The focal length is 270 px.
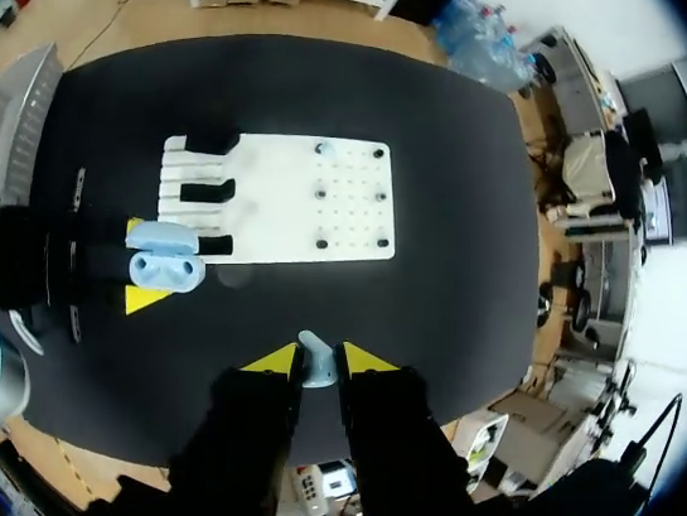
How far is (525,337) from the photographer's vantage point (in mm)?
467

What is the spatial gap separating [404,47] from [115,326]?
1808 mm

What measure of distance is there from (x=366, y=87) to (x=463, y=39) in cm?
148.2

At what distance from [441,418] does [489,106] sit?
2.015 feet

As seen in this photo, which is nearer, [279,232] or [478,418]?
[279,232]

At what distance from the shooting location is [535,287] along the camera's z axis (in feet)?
1.549

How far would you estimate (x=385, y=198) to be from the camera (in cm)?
33.6

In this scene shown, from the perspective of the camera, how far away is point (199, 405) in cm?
28.0

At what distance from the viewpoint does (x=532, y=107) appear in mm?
1626

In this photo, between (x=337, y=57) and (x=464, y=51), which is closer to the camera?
(x=337, y=57)

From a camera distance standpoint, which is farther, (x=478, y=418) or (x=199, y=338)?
(x=478, y=418)

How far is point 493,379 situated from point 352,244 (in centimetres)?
40.9

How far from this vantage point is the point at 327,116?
32.3 cm

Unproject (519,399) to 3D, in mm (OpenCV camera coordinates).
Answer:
(1260, 1004, 1384)

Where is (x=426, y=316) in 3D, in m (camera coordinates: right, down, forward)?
(0.123, 0.086, 0.376)

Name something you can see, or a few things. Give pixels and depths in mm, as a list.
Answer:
- pale earbud [315,348]: 102 mm

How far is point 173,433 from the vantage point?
26.3 cm

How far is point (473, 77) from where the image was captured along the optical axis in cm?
122.5
